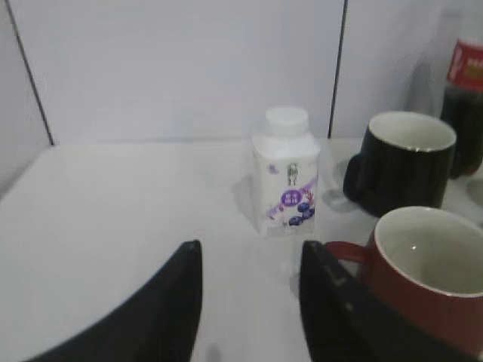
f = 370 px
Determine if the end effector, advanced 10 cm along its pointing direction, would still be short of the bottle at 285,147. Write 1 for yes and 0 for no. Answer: 1
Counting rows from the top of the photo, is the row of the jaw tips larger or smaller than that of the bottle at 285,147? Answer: larger
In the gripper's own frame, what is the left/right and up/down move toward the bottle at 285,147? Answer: 3.4 cm right, 2.2 cm down
